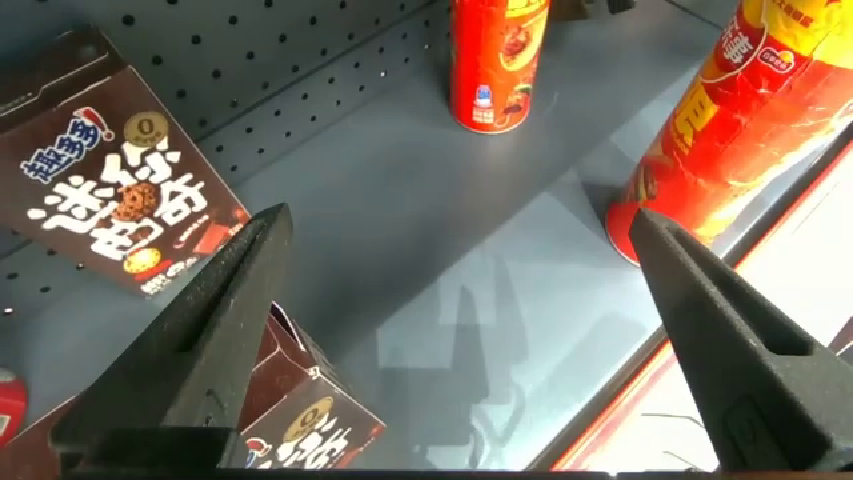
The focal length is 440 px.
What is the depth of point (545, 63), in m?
0.402
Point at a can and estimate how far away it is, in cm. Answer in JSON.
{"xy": [499, 26], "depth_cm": 28.2}
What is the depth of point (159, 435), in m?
0.063
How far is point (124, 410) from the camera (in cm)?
6.5
